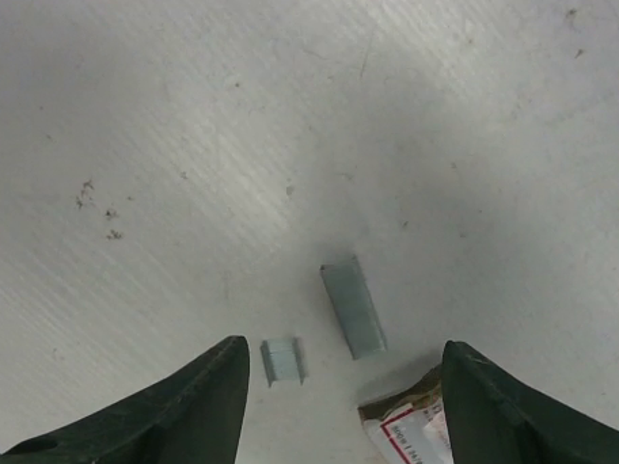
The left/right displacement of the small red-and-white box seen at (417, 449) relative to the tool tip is 2.6cm right.
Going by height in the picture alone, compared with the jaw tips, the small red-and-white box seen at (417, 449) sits lower.
